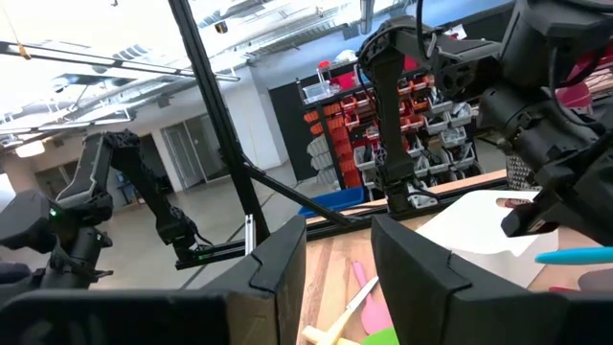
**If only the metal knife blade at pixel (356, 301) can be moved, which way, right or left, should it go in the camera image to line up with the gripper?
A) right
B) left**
B) left

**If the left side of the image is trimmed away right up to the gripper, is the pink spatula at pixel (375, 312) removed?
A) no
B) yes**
A) no

